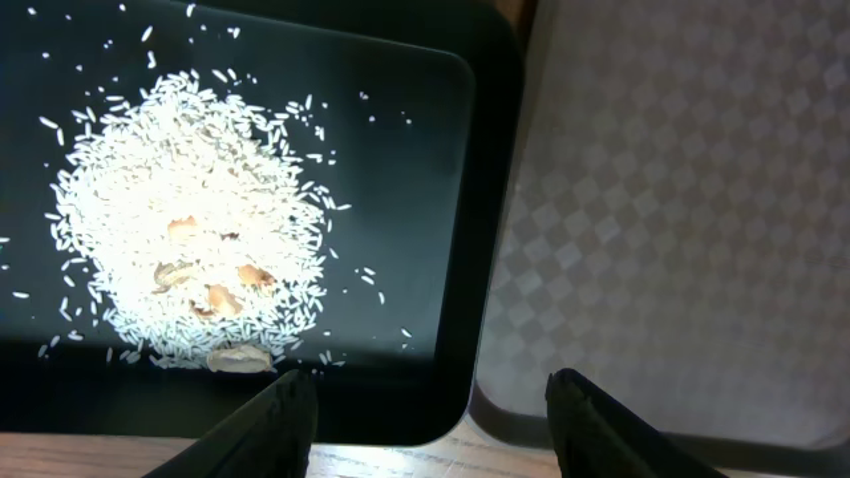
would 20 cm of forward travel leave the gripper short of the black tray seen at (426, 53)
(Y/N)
N.
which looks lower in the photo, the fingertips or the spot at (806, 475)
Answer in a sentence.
The spot at (806, 475) is lower in the photo.
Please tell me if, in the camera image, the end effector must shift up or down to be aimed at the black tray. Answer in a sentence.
Per the wrist feed, pointing the jaws at the black tray needs a move up.
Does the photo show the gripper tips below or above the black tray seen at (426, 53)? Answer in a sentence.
The gripper tips appear below the black tray seen at (426, 53) in the photo.
